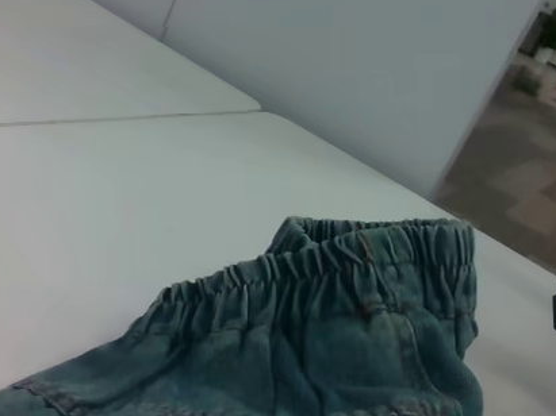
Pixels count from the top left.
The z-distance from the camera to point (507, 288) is 71.6 centimeters.
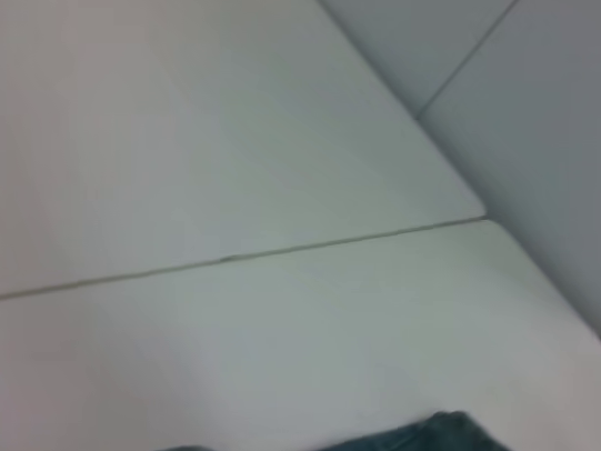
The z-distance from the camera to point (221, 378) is 47.4 centimeters.
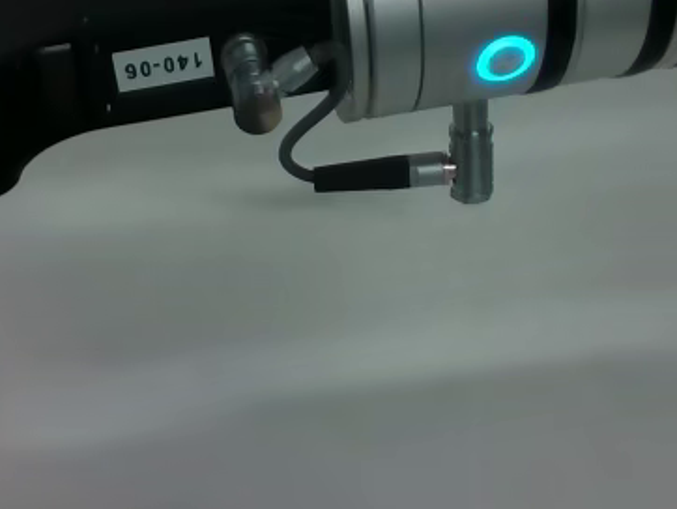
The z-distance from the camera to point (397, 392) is 32.4 centimeters.
